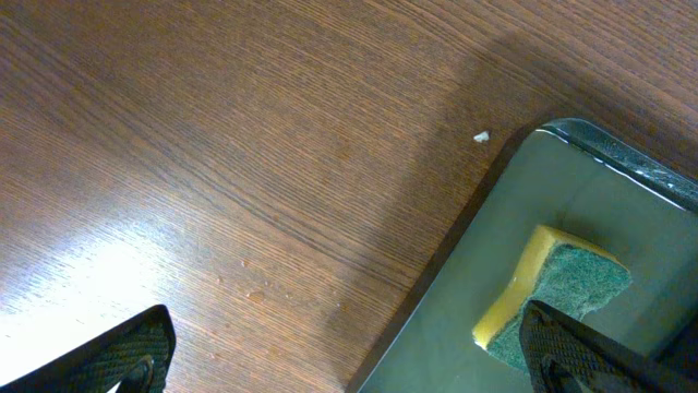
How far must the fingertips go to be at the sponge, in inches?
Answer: 7.3 inches.
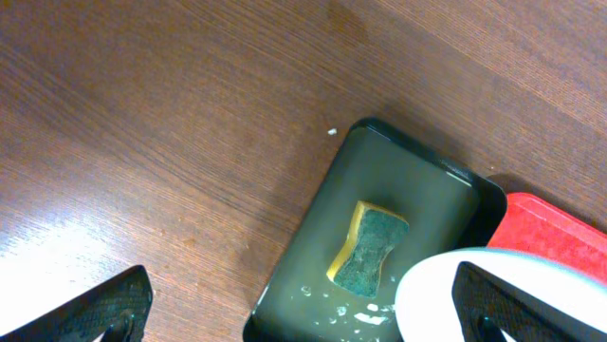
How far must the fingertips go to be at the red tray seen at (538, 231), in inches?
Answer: 15.5 inches.
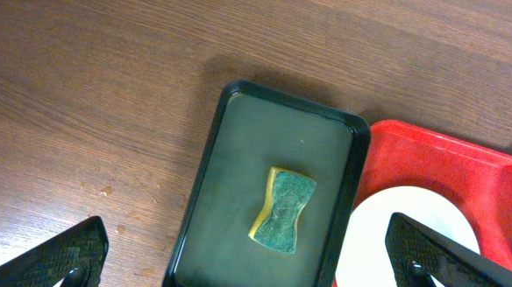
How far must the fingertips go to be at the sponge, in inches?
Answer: 10.1 inches.
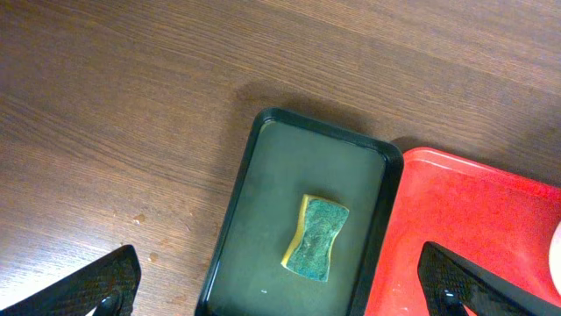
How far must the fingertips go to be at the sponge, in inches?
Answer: 10.1 inches.
